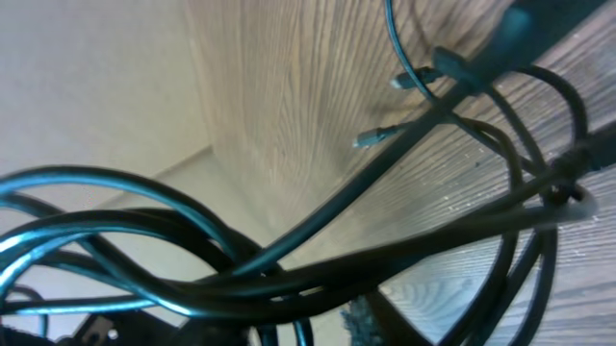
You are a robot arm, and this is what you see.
Input: Check whether the distance from the camera to point x=471, y=42 is below 3.5 inches.
[A] Yes
[B] No
Output: B
Input: what is distance of point x=506, y=94 to the camera
[A] 7.0 inches
[B] 14.0 inches
[C] 56.1 inches
[D] 28.0 inches
Output: A
Input: If you stretched a string from point x=442, y=257 straight to point x=506, y=94, how long would it be?
[A] 15.5 inches
[B] 3.8 inches
[C] 31.4 inches
[D] 7.7 inches
Output: D
Input: Point x=378, y=88 or point x=175, y=145, farther from camera?
[A] point x=175, y=145
[B] point x=378, y=88
Output: A
